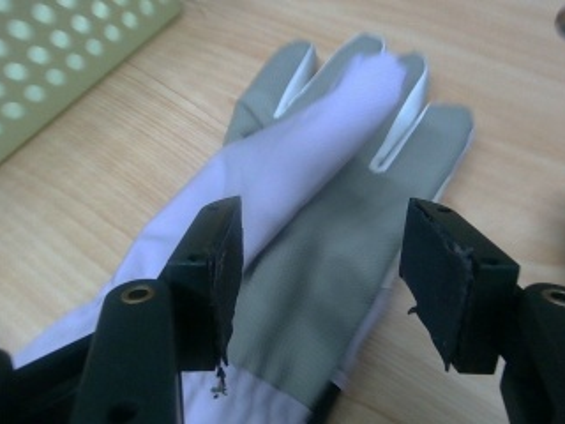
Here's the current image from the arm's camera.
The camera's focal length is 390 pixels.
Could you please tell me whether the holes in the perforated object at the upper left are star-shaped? No, the holes in that object are rounded rather than star-shaped.
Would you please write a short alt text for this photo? Glove on a wooden surface between gripper jaws
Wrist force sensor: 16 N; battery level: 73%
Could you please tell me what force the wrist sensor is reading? The wrist force sensor is reading 16 N.
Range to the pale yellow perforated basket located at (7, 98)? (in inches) 8.1 inches
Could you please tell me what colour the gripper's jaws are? The gripper's jaws are black.
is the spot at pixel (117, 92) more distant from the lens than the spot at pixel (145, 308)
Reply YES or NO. YES
